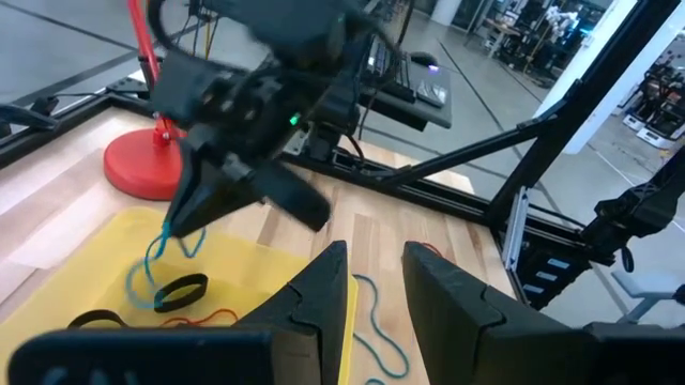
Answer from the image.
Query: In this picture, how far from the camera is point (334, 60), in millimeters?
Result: 242 millimeters
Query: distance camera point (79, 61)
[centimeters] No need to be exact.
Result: 247 centimeters
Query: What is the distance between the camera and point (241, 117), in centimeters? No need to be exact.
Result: 24 centimeters
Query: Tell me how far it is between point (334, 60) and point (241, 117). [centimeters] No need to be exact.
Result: 8 centimeters
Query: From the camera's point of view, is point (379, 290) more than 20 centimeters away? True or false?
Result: true
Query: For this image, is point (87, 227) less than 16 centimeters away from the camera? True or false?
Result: false
